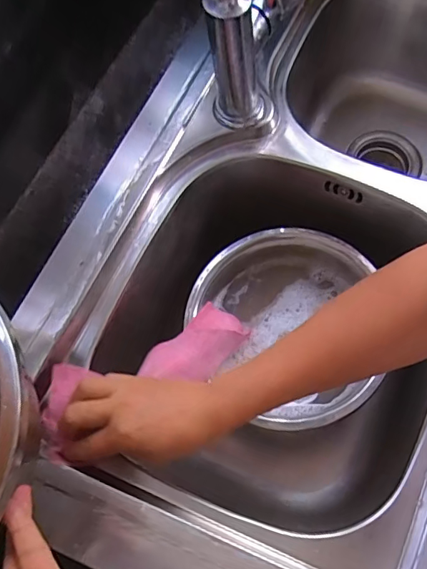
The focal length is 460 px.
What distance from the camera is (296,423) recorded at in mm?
467

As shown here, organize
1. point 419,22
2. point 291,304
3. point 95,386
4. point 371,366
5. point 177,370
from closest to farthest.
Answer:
point 371,366, point 95,386, point 177,370, point 291,304, point 419,22

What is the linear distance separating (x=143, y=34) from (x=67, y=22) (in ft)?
0.321

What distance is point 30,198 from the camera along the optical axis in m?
0.506

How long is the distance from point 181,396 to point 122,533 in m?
0.124

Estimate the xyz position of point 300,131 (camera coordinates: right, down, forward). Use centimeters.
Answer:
(10.1, -16.1, 52.3)

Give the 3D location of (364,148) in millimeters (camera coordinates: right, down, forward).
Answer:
(239, -202, 716)

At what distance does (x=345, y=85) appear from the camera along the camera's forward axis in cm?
69.8

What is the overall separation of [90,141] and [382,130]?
0.434 meters

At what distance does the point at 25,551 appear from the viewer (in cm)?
28.4

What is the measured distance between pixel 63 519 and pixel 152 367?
15.1 cm

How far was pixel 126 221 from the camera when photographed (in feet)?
1.579

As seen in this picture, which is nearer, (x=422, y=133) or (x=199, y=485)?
(x=199, y=485)

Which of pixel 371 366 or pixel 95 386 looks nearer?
pixel 371 366

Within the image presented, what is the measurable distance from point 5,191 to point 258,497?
1.747 ft

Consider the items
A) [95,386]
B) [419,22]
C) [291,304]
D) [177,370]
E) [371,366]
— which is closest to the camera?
[371,366]

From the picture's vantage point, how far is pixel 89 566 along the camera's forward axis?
0.356 metres

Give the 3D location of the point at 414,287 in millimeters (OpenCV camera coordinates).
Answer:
(140, 4, 303)

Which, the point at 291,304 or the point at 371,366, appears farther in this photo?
the point at 291,304

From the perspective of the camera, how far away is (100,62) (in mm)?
654

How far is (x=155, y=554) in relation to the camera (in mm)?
354

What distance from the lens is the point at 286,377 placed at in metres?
0.337

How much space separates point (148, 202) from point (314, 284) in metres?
0.222
